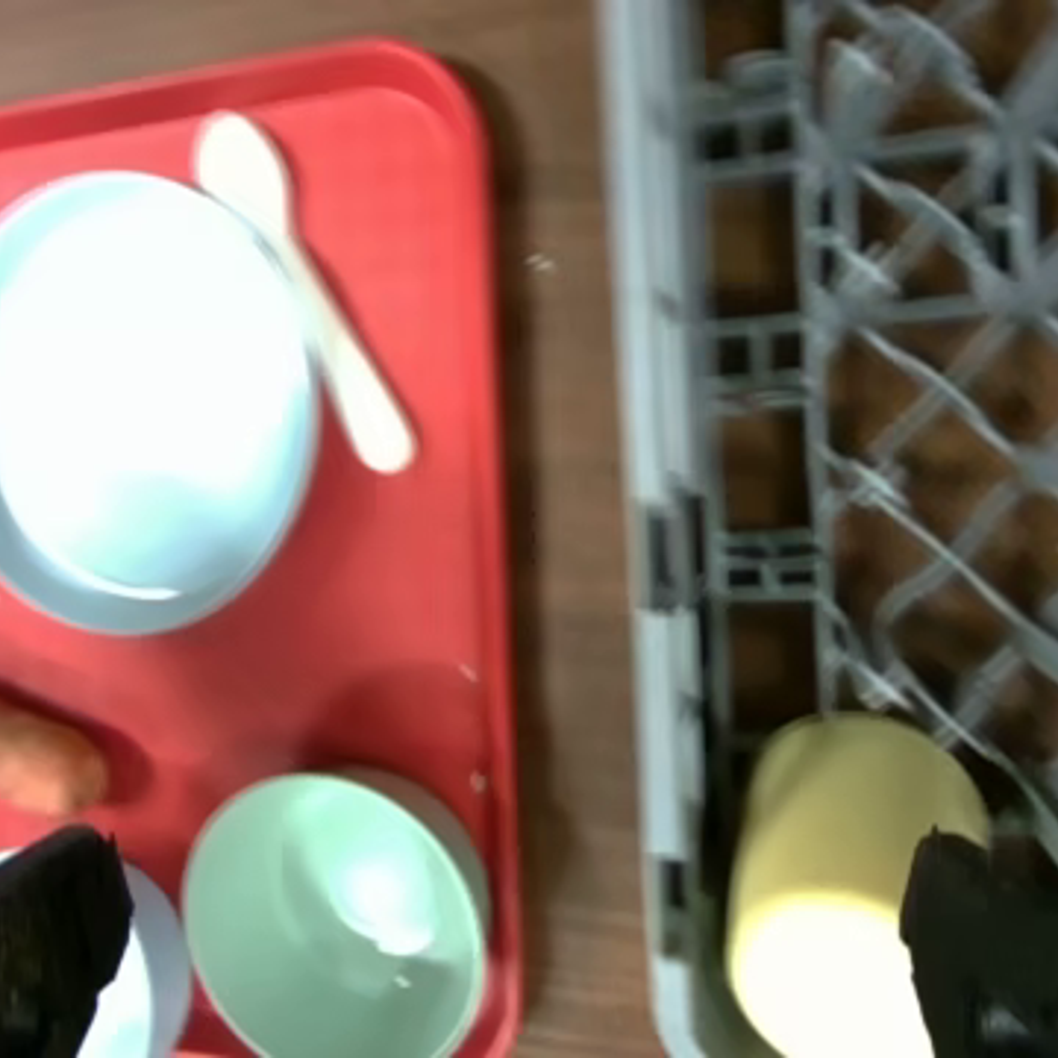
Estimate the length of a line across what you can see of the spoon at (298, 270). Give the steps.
Physical size ≈ 15.8 cm
Edge pixels: (209, 117), (411, 462)
Size in pixels = sqrt((411 - 209)^2 + (462 - 117)^2) = 400 px
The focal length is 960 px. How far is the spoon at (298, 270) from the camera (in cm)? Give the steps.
Depth = focal length * physical size / size in pixels = 960 * 15.8 / 400 = 37.9 cm
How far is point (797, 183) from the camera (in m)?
0.317
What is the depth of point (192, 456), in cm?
39.1
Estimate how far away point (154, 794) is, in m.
0.414
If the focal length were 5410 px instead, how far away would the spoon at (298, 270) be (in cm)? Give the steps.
Depth = focal length * physical size / size in pixels = 5410 * 15.8 / 400 = 213.7 cm
